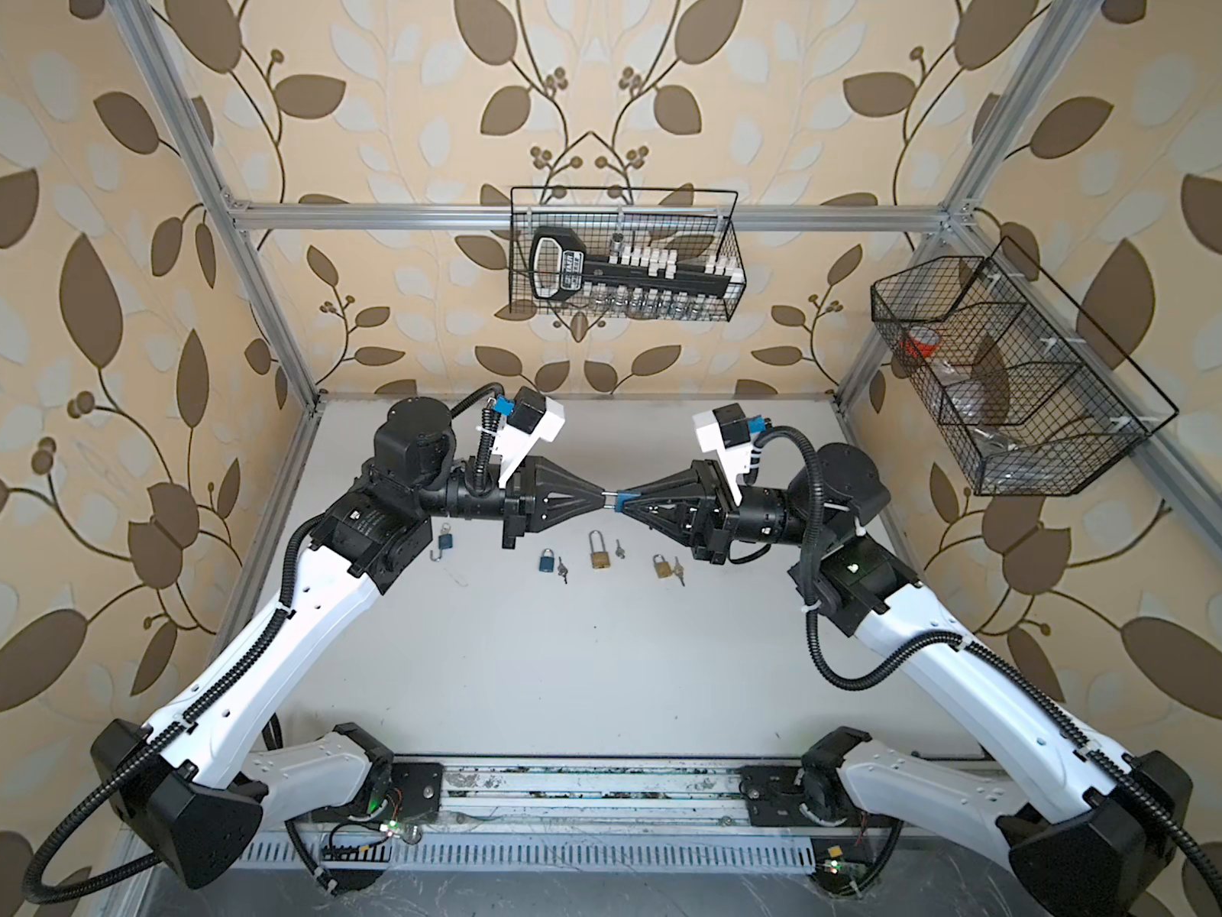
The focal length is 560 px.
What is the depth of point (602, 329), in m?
1.130
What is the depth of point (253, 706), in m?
0.409
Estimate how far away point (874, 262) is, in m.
1.012
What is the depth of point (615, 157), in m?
0.878
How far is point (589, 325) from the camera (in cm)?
112.4
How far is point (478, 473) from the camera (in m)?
0.508
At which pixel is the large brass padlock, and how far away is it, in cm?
(600, 558), 97.5 cm
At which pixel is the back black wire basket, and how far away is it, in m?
(611, 254), 0.833 m
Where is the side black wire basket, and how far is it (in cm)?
(994, 355), 81.8 cm
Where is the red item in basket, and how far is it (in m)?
(922, 341), 0.895 m
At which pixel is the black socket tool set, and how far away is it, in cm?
(632, 278), 84.7 cm
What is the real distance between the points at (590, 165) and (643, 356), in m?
0.410
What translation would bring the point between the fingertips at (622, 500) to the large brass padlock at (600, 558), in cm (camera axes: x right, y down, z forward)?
1.9, 13.4, 40.0
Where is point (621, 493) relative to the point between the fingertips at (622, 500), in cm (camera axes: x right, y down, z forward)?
-0.1, -0.8, -0.4
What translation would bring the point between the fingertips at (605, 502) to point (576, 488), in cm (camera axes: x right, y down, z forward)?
-3.1, -1.5, -1.8
